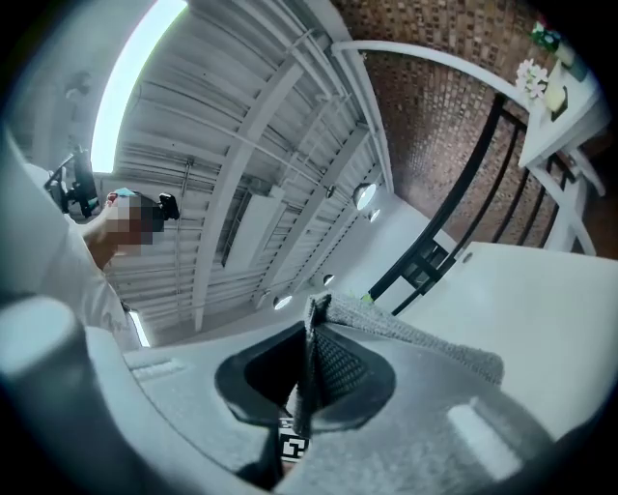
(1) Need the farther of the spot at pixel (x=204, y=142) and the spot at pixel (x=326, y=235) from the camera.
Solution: the spot at pixel (x=326, y=235)
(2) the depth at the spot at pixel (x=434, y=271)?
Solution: about 0.75 m
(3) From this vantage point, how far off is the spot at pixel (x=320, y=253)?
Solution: about 5.27 m
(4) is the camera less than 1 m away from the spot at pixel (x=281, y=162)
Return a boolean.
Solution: false
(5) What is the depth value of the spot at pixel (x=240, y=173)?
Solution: about 1.47 m
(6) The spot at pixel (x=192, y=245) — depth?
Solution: about 1.89 m
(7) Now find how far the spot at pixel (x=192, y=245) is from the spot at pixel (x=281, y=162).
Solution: about 1.87 m
